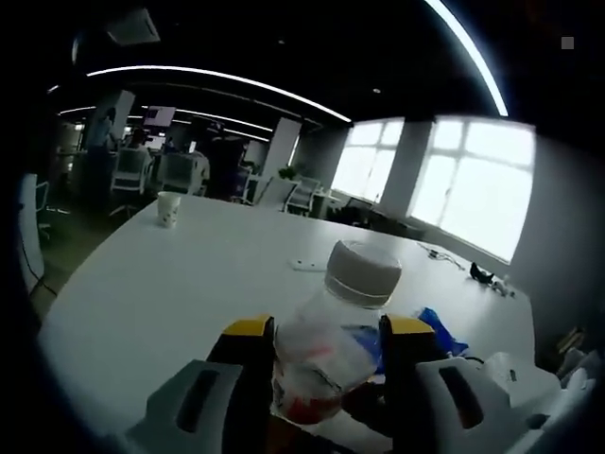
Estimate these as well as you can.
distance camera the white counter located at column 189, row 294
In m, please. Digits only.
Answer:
0.24
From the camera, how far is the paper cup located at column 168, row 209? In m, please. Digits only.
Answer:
0.39
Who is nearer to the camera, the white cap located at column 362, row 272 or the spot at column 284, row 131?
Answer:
white cap located at column 362, row 272
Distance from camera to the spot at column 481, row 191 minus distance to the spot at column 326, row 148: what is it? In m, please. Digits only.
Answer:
-3.25
